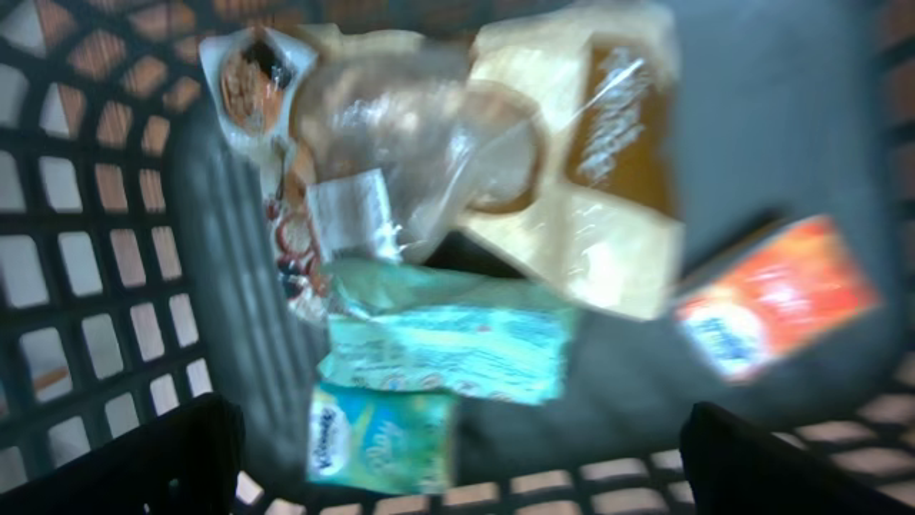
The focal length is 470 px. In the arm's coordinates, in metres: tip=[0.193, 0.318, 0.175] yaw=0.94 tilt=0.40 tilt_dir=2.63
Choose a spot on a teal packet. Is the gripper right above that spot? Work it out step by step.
Teal packet: pixel (445, 336)
Going straight down, the gripper lands at: (471, 313)
Offset right in the image ≈ -0.013 m
Offset up in the image ≈ -0.012 m
Image right, in the arm's axes = (cos(yaw), sin(yaw)) = (cos(0.94), sin(0.94)) = (0.590, 0.808)
Image up, in the arm's axes = (-sin(yaw), cos(yaw)) = (-0.808, 0.590)
Move = offset right × image right + offset up × image up = -0.013 × (0.590, 0.808) + (-0.012) × (-0.808, 0.590) = (0.002, -0.018) m
New position = tip + move = (0.193, 0.318) + (0.002, -0.018) = (0.195, 0.300) m
Distance to move = √(0.002² + (-0.018)²) = 0.018 m
Lined up (within 0.02 m)? 0.018 < 0.02, so yes
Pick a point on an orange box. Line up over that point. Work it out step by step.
Orange box: pixel (779, 292)
Going straight down, the gripper lands at: (471, 313)
Offset right in the image ≈ 0.149 m
Offset up in the image ≈ 0.011 m
Image right, in the arm's axes = (cos(yaw), sin(yaw)) = (cos(0.94), sin(0.94)) = (0.590, 0.808)
Image up, in the arm's axes = (-sin(yaw), cos(yaw)) = (-0.808, 0.590)
Move = offset right × image right + offset up × image up = 0.149 × (0.590, 0.808) + 0.011 × (-0.808, 0.590) = (0.079, 0.127) m
New position = tip + move = (0.193, 0.318) + (0.079, 0.127) = (0.272, 0.445) m
Distance to move = √(0.079² + 0.127²) = 0.150 m
Lined up already (within 0.02 m)? 0.150 ≥ 0.02, so no
